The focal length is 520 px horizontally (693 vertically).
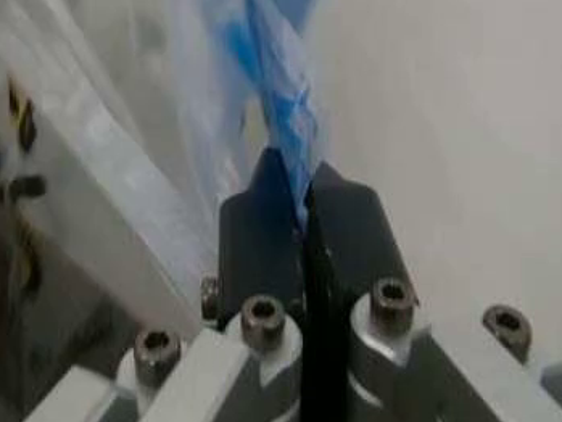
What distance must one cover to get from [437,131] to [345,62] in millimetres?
66

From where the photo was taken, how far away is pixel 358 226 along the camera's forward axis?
11.3 cm

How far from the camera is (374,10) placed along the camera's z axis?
329mm

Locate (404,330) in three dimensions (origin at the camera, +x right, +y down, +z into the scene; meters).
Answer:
(0.021, 0.015, 0.093)

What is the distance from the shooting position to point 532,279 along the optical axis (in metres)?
0.33

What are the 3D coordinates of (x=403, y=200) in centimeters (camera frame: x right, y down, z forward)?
(7.8, -0.5, 34.7)

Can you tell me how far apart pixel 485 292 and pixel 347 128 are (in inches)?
4.54

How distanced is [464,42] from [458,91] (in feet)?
0.07

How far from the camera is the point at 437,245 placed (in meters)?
0.34

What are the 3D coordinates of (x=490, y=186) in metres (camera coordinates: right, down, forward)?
(0.126, -0.012, 0.327)

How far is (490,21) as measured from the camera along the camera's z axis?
0.31 m

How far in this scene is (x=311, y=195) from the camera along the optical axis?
0.12 metres

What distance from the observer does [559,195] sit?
0.32m

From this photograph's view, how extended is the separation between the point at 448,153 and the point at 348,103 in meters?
0.07

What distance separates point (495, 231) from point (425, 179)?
0.05 meters

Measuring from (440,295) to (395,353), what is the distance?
0.27 m

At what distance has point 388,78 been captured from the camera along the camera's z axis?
0.34m

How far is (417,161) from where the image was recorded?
33.9 cm
